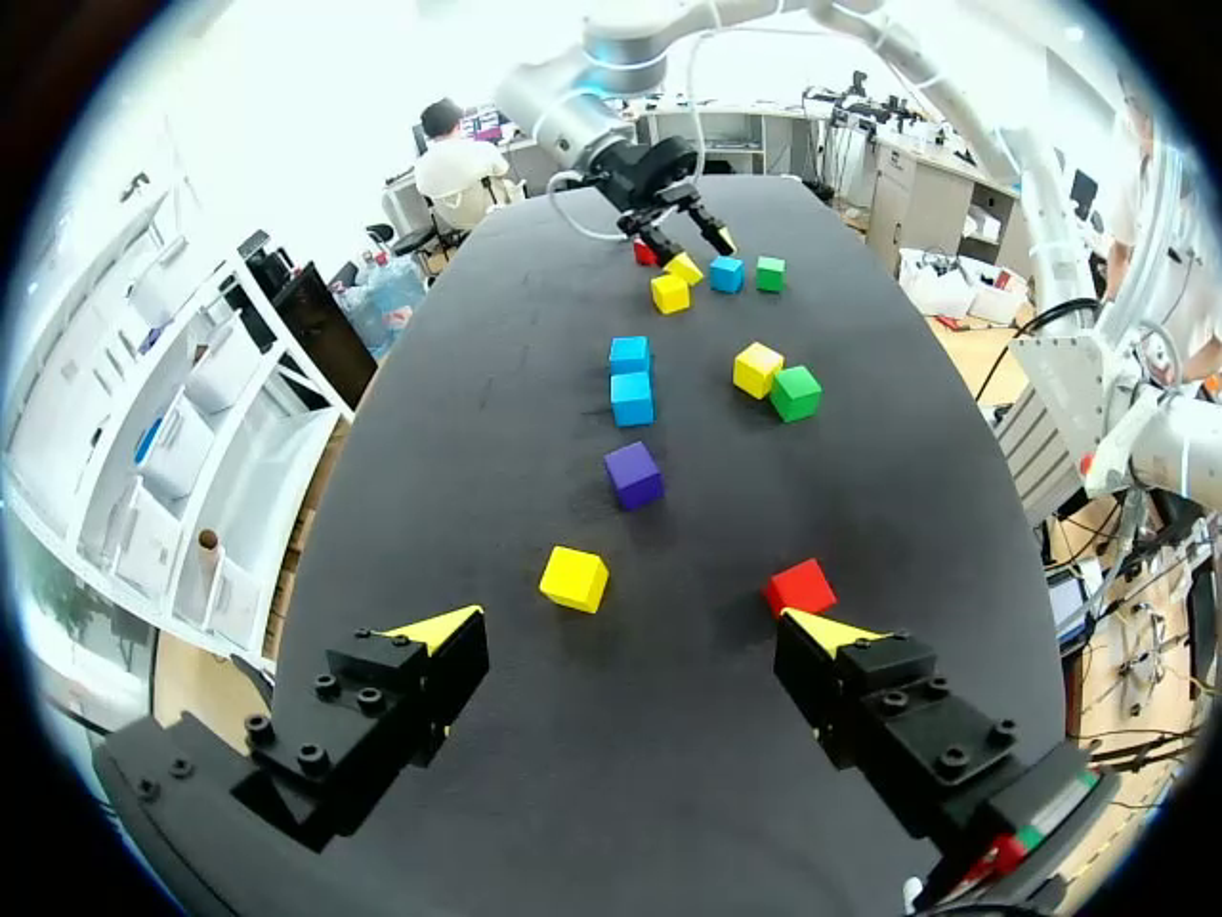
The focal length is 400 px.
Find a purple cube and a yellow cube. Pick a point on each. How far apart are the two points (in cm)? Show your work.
Purple cube: pixel (634, 472), depth ≈ 26.6 cm
Yellow cube: pixel (575, 577), depth ≈ 23.0 cm
Offset in the image plane ≈ 7.1 cm
Depth offset = 26.6 - 23.0 = 3.6 cm
Distance = √(offset in the image plane² + depth offset²) = √(7.1² + 3.6²) = 8.0 cm
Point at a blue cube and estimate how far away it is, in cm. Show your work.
Location: (631, 386)
Opposite edges: (629, 373), (634, 424)
Size in the image = √((634 - 629)² + (424 - 373)²) = 51 px
Actual size ≈ 4.1 cm
Depth = focal length × actual size / size in the image = 400 × 4.1 / 51 = 32.2 cm
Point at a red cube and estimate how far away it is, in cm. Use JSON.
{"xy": [799, 587], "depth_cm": 20.8}
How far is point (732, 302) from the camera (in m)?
0.41
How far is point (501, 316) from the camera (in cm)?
45.3
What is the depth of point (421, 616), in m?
0.25
